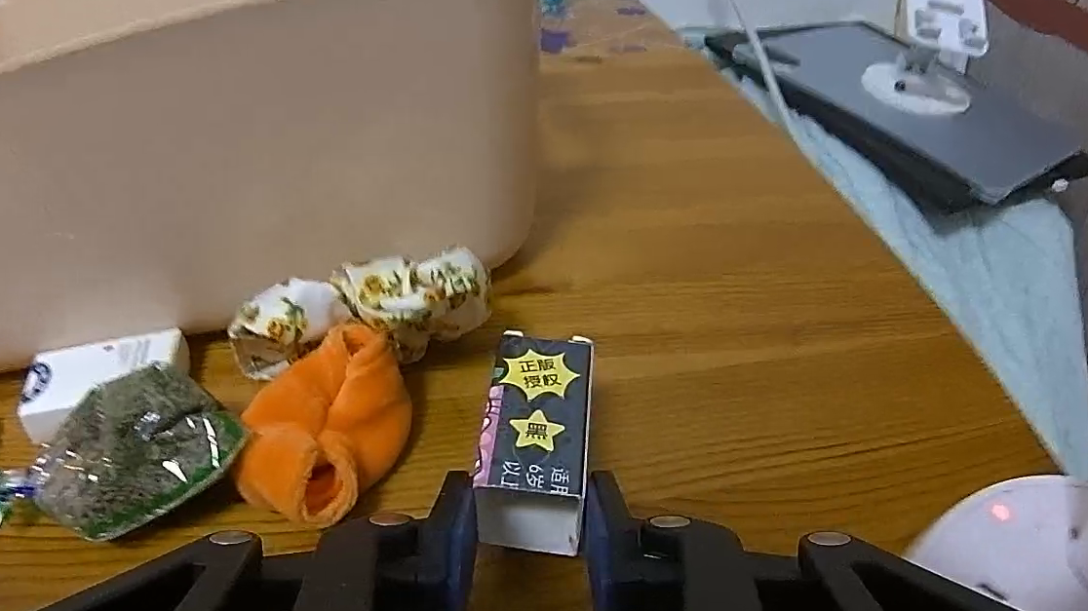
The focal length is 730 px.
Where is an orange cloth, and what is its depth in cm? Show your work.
Pixel: (331, 423)
Edges: (252, 503), (396, 359)
Apparent size = sqrt((396 - 252)**2 + (503 - 359)**2) = 204 px
Real size ~ 5.6 cm
Distance = focal length * real size / apparent size = 730 * 5.6 / 204 = 20.0 cm
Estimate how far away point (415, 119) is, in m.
0.209
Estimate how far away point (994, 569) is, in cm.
12.9
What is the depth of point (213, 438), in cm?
17.6
